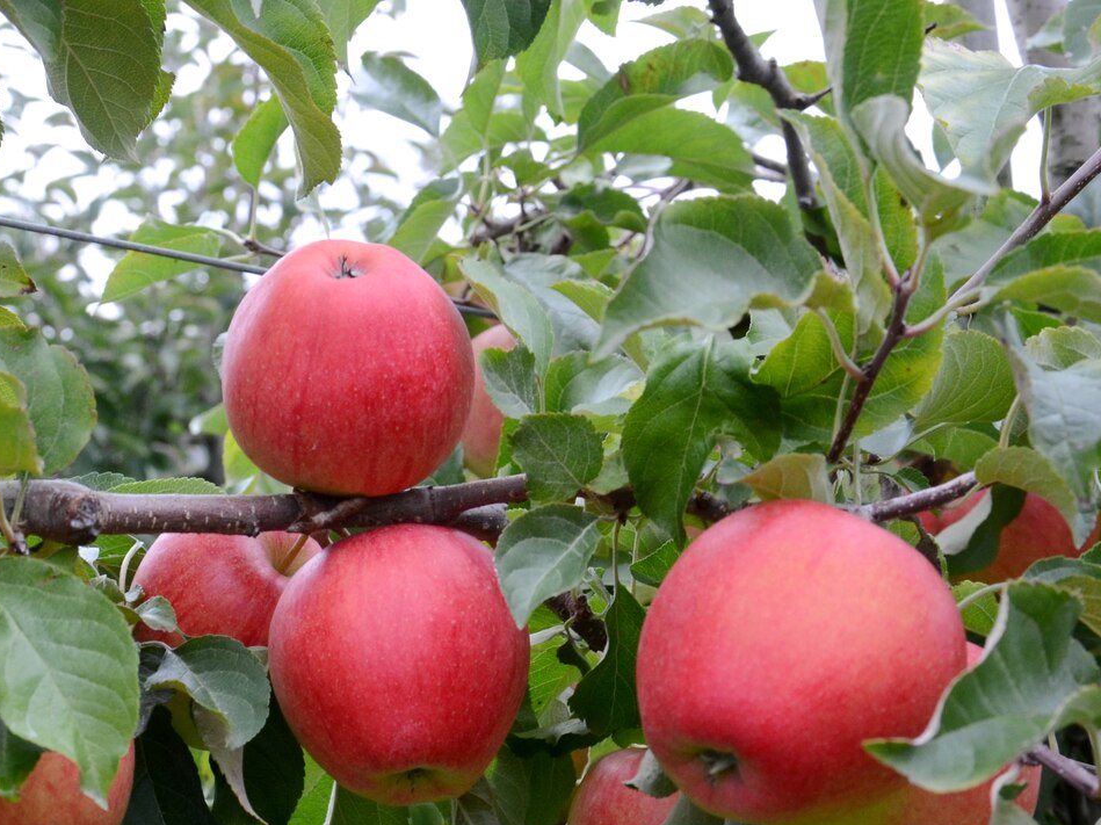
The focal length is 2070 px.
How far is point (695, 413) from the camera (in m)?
0.584
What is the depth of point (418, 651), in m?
0.598
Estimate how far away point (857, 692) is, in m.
0.514
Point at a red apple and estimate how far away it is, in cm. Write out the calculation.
Position in the image: (792, 659)
Endpoints: (674, 778), (911, 548)
Size in pixels = √((911 - 674)² + (778 - 548)²) = 330 px
True size ≈ 8.3 cm
Distance = focal length × true size / size in pixels = 2070 × 8.3 / 330 = 52.1 cm
